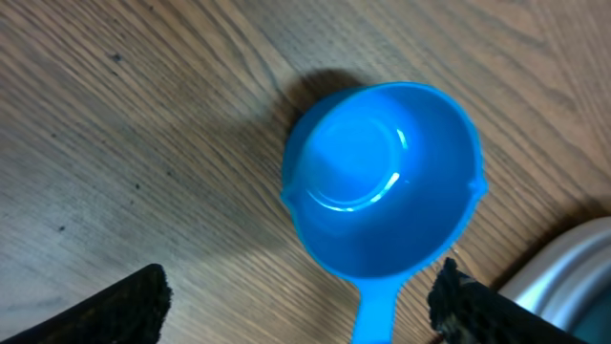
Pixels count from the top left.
The side of the gripper that the small blue scoop @ <385, 182> is on is the right.
For the fingertips to be even with the small blue scoop @ <385, 182>, the arm must advance 84mm.
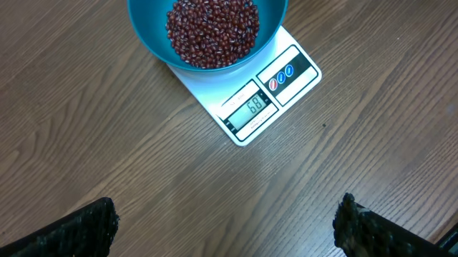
The side of the gripper that the display @ <255, 106> is on is the right.
For the fingertips to be even with the bean-filled blue bowl @ <148, 11>, the arm must advance 233mm.
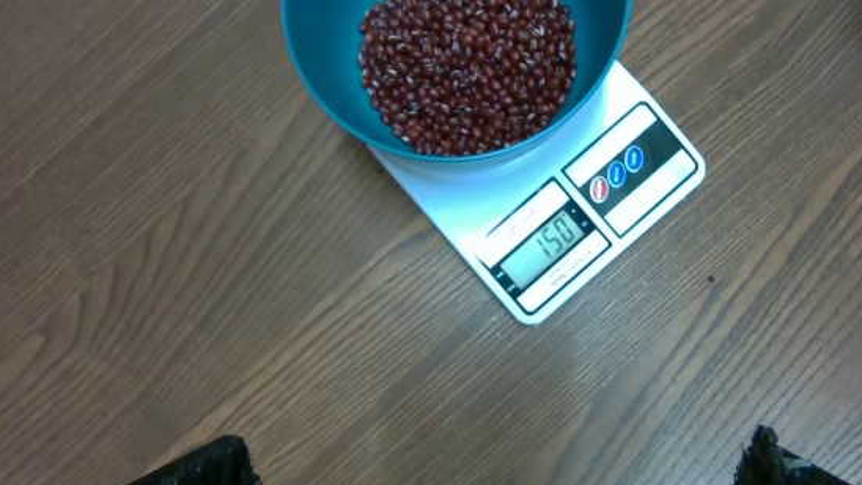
The side of the gripper that the blue bowl @ <321, 22> is on is the left.
For the fingertips to be even with the blue bowl @ <321, 22>, the arm must advance 231mm.
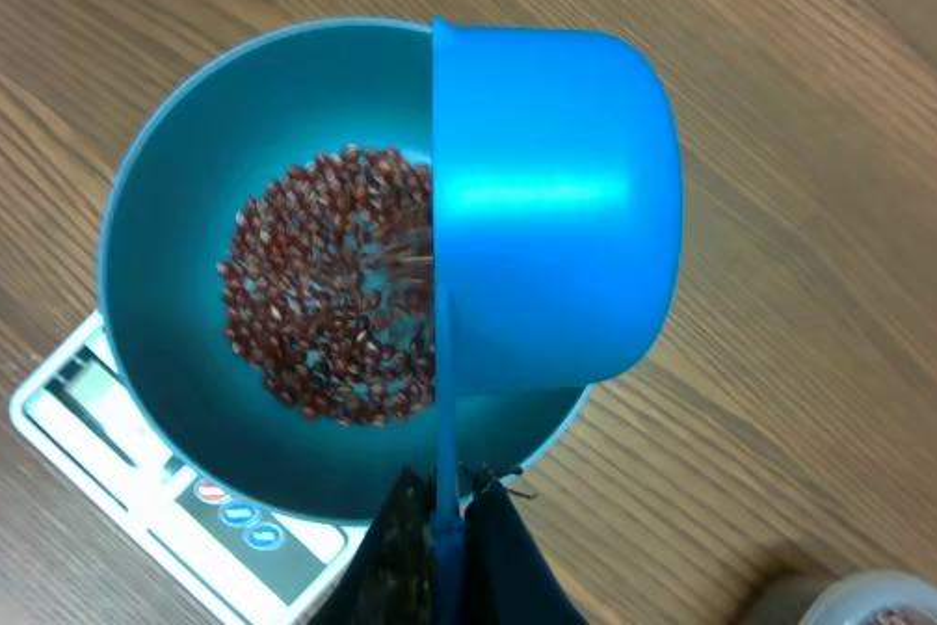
The side of the gripper that the blue bowl @ <318, 86> is on is the left.
For the fingertips to be even with the blue bowl @ <318, 86>, the arm must advance 168mm.
